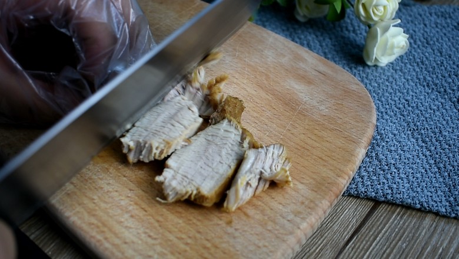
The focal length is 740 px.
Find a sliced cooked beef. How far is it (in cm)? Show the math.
Pixel: (203, 164)
Opposite edges: (163, 201), (240, 129)
Apparent size = √((240 − 163)² + (201 − 129)²) = 105 px
Actual size ≈ 7.1 cm
Distance from the camera = focal length × actual size ÷ apparent size = 740 × 7.1 ÷ 105 = 50.0 cm
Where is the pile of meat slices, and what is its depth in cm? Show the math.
Pixel: (206, 146)
Opposite edges: (145, 114), (290, 184)
Apparent size = √((290 − 145)² + (184 − 114)²) = 161 px
Actual size ≈ 11.1 cm
Distance from the camera = focal length × actual size ÷ apparent size = 740 × 11.1 ÷ 161 = 51.0 cm
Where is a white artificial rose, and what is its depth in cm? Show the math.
Pixel: (385, 43)
Opposite edges: (366, 62), (400, 28)
Apparent size = √((400 − 366)² + (62 − 28)²) = 48 px
Actual size ≈ 4.2 cm
Distance from the camera = focal length × actual size ÷ apparent size = 740 × 4.2 ÷ 48 = 64.8 cm
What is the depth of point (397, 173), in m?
0.558
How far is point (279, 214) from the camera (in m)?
0.491
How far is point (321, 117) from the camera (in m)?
0.561
